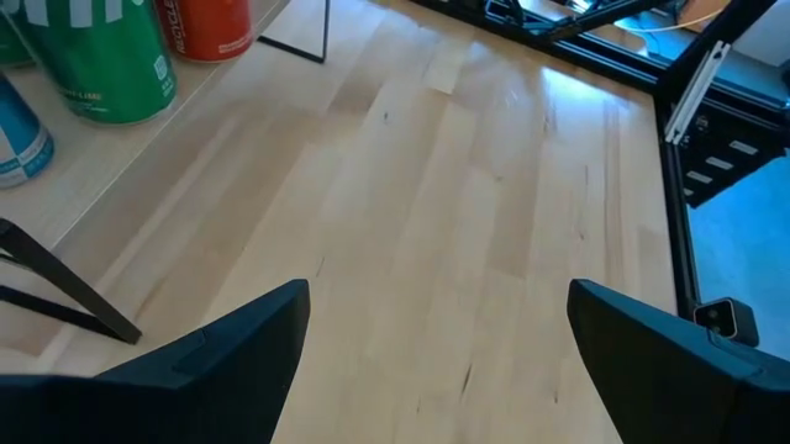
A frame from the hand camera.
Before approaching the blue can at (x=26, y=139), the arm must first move 20.8 cm left and 2.7 cm up.
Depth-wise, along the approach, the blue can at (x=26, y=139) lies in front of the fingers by 11.6 cm.
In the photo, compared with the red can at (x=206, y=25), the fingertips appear lower.
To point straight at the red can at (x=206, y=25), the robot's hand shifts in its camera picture up.
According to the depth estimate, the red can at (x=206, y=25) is 25.9 cm from the camera.
